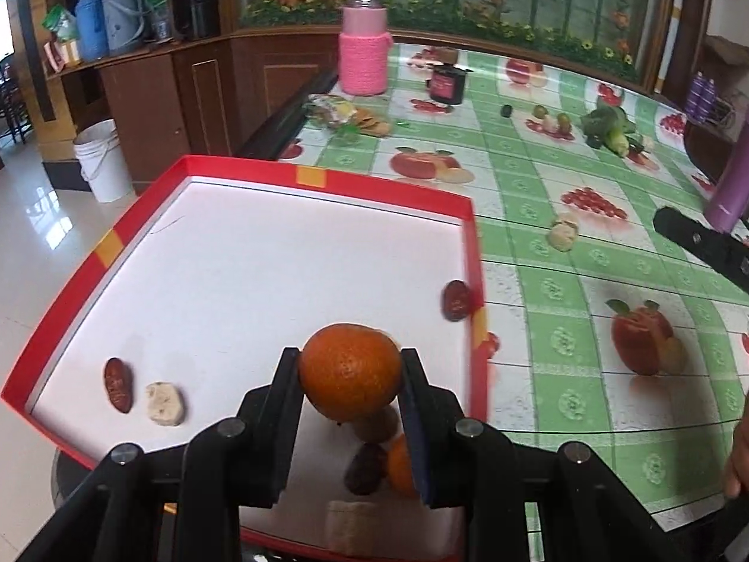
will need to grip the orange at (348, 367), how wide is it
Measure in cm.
roughly 3.0 cm
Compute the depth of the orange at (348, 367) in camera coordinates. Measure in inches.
I'd estimate 4.0 in.
